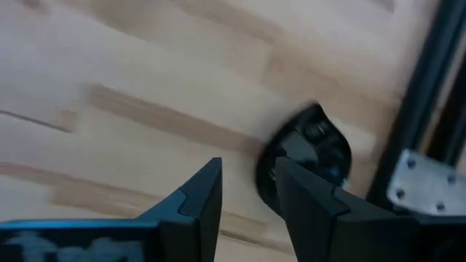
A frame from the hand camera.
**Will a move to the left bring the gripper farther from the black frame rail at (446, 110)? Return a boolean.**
true

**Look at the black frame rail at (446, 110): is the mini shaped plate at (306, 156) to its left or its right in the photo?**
left

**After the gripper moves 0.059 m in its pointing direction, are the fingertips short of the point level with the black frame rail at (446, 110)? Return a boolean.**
true

